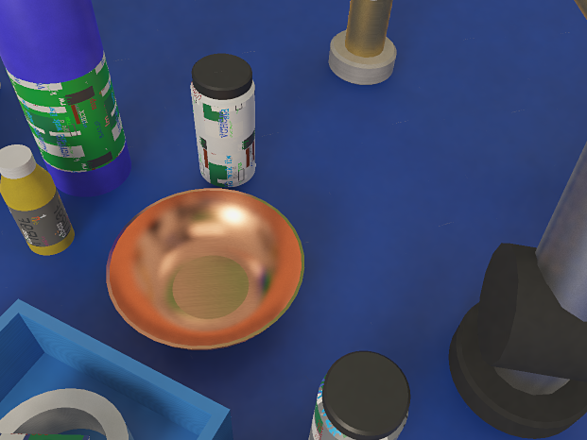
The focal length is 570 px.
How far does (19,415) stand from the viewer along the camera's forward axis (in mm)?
445

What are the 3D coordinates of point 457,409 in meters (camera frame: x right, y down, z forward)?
(0.150, 0.174, 0.511)

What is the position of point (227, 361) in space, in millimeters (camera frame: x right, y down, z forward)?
(-61, 131, 533)

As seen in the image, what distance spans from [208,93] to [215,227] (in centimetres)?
14.0

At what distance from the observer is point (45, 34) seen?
0.492 meters

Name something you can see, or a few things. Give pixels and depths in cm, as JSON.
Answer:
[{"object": "bottle", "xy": [33, 201], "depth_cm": 53.7}, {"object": "bowl", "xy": [205, 268], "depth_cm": 59.1}, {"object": "jar", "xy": [360, 403], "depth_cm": 37.0}]

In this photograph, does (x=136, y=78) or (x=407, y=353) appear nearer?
(x=407, y=353)

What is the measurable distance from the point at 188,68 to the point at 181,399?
0.509m

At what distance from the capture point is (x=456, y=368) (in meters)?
0.515

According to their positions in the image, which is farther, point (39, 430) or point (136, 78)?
point (136, 78)

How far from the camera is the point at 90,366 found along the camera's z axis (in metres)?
0.490

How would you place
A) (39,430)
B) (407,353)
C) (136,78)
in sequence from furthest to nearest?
(136,78), (407,353), (39,430)

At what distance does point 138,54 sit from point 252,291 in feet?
1.399

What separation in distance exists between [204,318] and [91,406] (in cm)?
13.5

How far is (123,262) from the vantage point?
556 millimetres

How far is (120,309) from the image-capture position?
50.7 cm

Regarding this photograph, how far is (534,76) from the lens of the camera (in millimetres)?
839

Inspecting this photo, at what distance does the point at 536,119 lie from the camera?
2.543 feet
